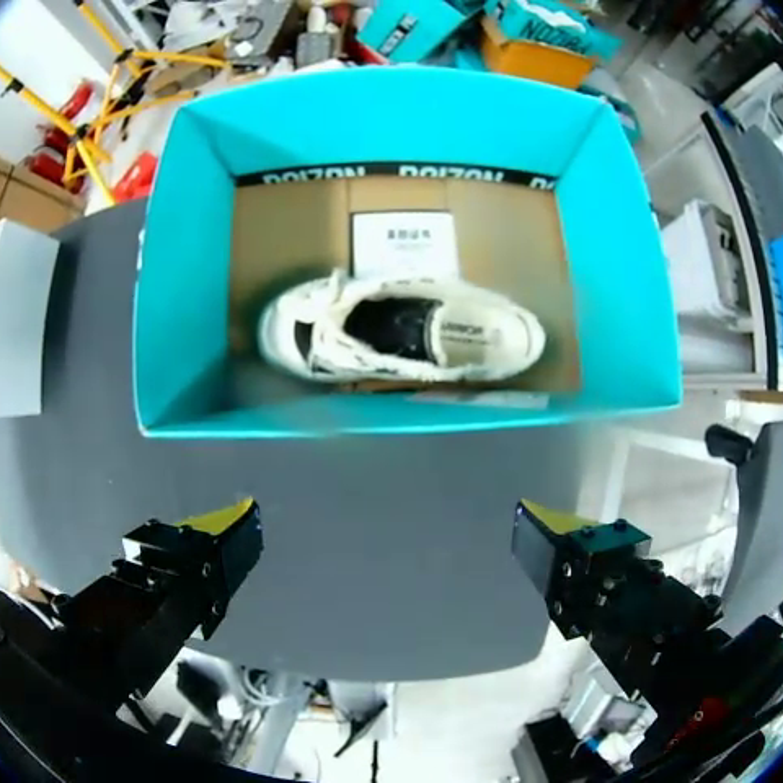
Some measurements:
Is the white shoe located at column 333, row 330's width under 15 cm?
yes
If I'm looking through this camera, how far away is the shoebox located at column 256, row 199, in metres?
approximately 0.336 m
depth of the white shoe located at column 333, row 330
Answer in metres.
approximately 0.263 m
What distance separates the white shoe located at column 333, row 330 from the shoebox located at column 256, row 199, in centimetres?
approximately 21.6 cm
